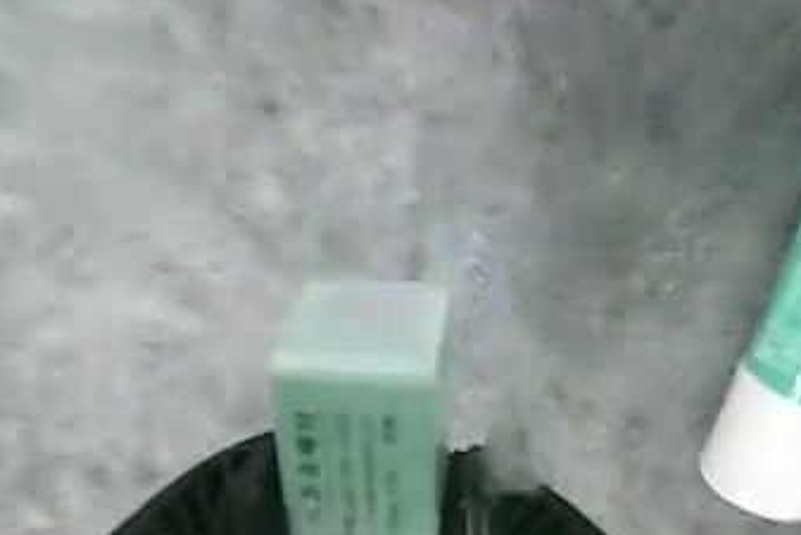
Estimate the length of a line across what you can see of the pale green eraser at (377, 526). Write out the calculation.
Real span ≈ 1.7 cm
Endpoints: (288, 525), (440, 527)
Span in pixels = √((440 - 288)² + (527 - 525)²) = 152 px
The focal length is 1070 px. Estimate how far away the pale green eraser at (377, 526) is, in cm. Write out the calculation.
Depth = focal length · real span / span in pixels = 1070 · 1.7 / 152 = 12.0 cm
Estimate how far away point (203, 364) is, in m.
0.179
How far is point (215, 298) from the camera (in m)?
0.175
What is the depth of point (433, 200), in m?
0.168
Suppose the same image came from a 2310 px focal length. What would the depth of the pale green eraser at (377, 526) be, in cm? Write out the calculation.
Depth = focal length · real span / span in pixels = 2310 · 1.7 / 152 = 25.8 cm
